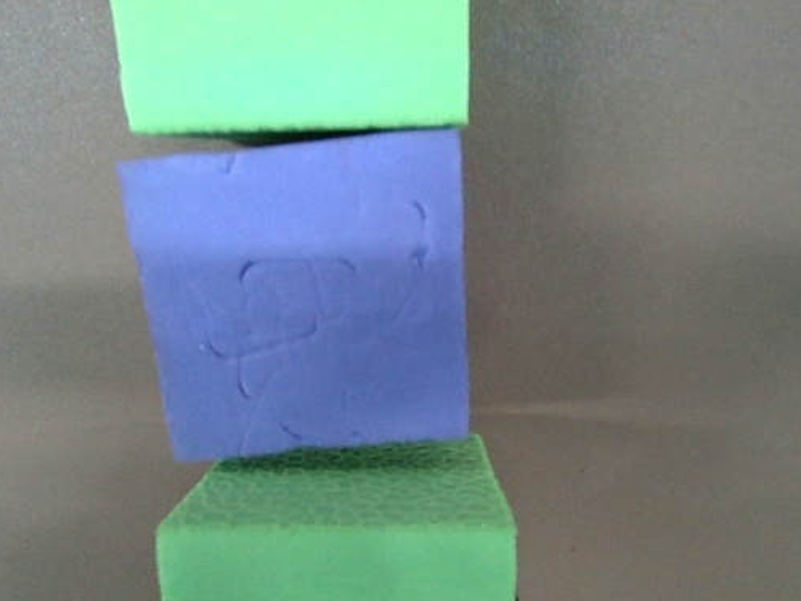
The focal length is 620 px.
Operator: Treating the picture as a map oriented with south at the top, which is further south: the green block near (222, 50) or the purple block near (300, 264)?
[A] the purple block [B] the green block
Robot: B
Operator: If the arm reached for the image centre instead of the green block near (222, 50), which way would it be off from the green block near (222, 50), right or left?
[A] right [B] left
Robot: A
Operator: With a gradient filter shading the upper part of the frame, which of the green block near (222, 50) or the purple block near (300, 264) receives heavier shading?
[A] the green block [B] the purple block
Robot: A
